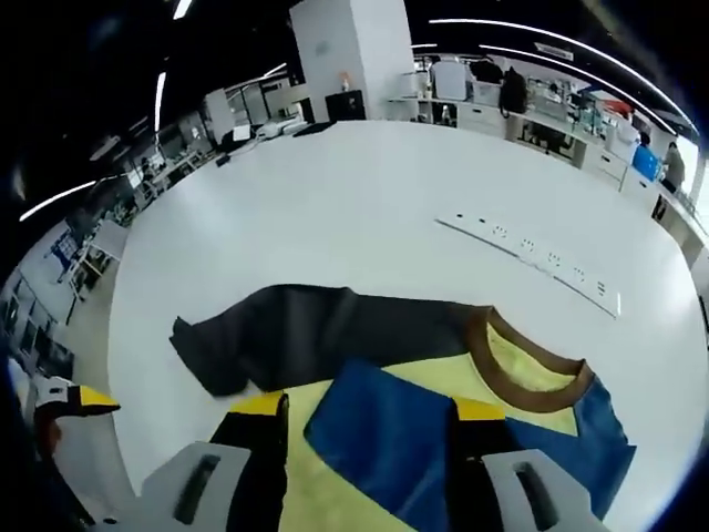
Prompt: distance camera the blue sleeve seen at 371,438
Measure in inches.
Response: Looks like 5.8 inches.

Prompt: Estimate the distance between the camera and the spot at pixel 206,268. Measure in inches.
Response: Somewhere near 12.7 inches.

Prompt: Give me the depth of the spot at pixel 524,205. Measure in inches.
Response: It's about 12.3 inches away.

Prompt: Tell me the distance from the camera to the white desk seen at 366,211. Measure in inches.
Response: About 13.6 inches from the camera.

